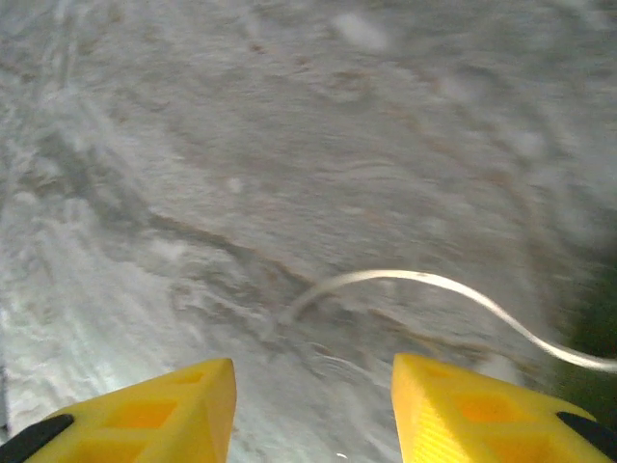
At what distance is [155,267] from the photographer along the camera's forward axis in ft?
0.951

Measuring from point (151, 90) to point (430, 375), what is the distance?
0.268 m

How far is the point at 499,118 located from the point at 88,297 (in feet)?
1.173

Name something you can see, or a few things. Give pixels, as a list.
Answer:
- free lace (415, 276)

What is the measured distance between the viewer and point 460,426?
2.35 inches

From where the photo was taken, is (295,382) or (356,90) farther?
(295,382)

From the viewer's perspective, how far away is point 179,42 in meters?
0.248

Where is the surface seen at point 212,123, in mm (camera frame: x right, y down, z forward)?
(-63, -70, 243)

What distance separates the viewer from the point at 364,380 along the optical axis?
8.29 inches

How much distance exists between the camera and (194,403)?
6.9cm

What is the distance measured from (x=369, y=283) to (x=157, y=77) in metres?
0.204

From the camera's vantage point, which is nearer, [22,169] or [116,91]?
[116,91]

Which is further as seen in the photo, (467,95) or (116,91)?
(116,91)

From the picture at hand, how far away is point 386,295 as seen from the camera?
19.8cm

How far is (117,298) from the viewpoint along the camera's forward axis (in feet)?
1.053

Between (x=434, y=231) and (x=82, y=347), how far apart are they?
1.152 ft

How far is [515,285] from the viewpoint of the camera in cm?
16.6

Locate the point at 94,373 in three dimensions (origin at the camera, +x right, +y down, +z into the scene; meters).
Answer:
(-0.205, 0.135, 0.356)
